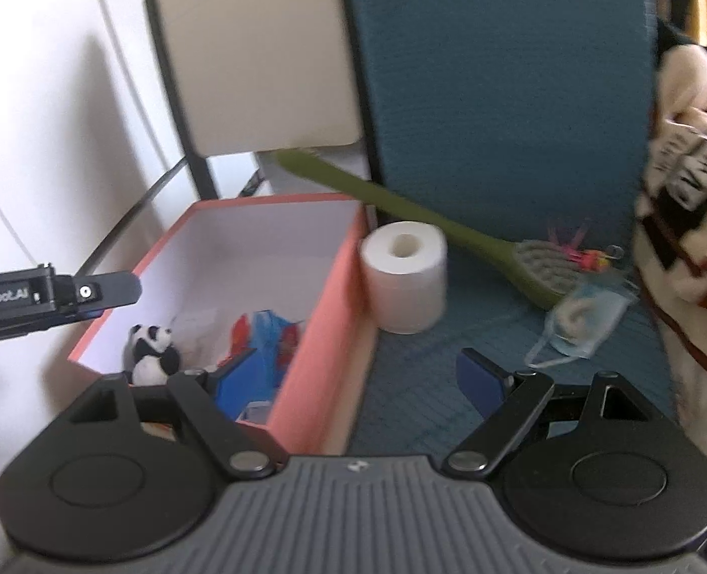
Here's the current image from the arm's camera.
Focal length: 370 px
the point at (353, 157) vs the toilet paper roll at (404, 276), which is further away The point at (353, 157)
Quick one: depth of the face mask at (575, 324)? [metres] 0.378 m
Does the green long-handled brush at (465, 243) lie beyond 1 m of the camera? No
nearer the camera? the point at (278, 145) or the point at (566, 66) The point at (566, 66)
